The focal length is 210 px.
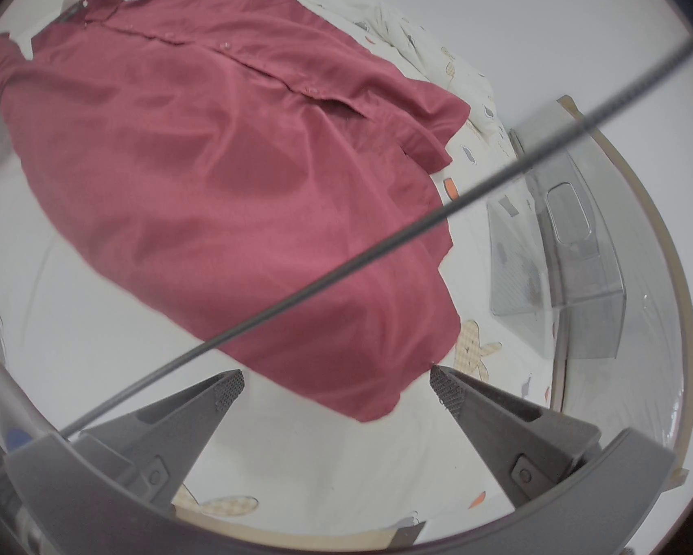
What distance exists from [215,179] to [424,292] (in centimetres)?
12.3

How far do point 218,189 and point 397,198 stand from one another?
132 mm

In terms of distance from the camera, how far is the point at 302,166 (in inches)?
4.67

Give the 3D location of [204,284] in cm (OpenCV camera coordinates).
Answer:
(-6.1, 0.3, 8.0)

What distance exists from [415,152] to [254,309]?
0.692 feet

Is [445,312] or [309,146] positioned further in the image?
[309,146]

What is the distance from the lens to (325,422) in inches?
4.30

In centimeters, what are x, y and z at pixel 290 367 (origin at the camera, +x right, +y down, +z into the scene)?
(-2.5, 4.1, 9.1)

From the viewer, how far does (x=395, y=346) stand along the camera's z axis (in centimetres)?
9.1

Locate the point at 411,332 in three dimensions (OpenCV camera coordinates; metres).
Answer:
(0.030, 0.025, 0.094)

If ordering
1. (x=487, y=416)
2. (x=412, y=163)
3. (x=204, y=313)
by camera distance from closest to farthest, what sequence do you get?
(x=487, y=416) → (x=204, y=313) → (x=412, y=163)

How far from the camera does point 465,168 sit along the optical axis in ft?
0.96

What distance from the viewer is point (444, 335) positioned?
9.8cm

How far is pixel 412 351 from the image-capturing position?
9.2 cm

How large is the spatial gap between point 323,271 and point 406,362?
0.06 meters

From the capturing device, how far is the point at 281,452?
94 mm

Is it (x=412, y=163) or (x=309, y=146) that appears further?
(x=412, y=163)

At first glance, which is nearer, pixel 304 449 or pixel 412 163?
pixel 304 449

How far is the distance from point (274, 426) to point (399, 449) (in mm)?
95

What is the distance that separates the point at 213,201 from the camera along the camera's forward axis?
0.293ft

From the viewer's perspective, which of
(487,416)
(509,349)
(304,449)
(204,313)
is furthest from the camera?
(509,349)

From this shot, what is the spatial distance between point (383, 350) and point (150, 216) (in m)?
0.13

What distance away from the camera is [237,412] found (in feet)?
0.29
